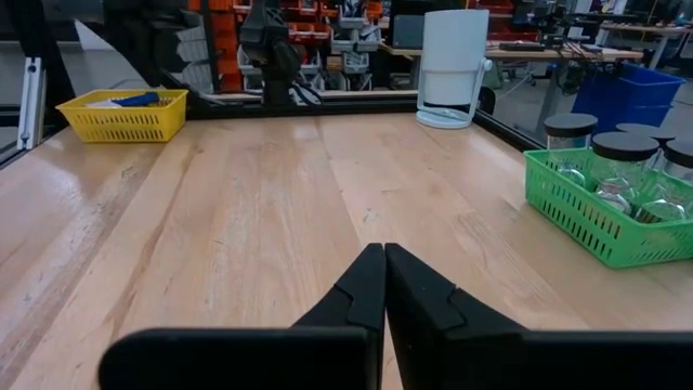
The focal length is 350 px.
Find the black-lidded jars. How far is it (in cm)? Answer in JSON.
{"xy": [622, 146], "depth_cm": 29.1}
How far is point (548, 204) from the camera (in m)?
0.37
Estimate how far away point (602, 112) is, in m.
2.54
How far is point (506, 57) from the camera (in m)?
2.20
